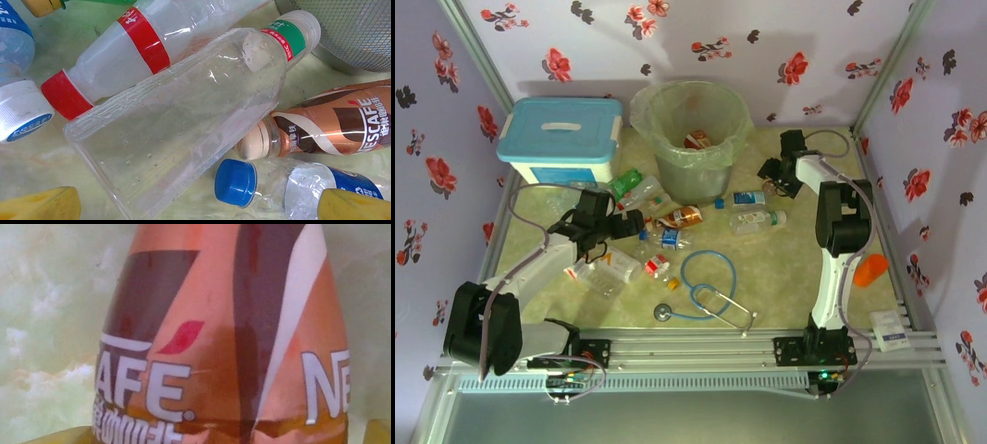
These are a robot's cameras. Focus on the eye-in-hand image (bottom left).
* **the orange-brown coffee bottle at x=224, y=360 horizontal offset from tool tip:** 0.2 centimetres left
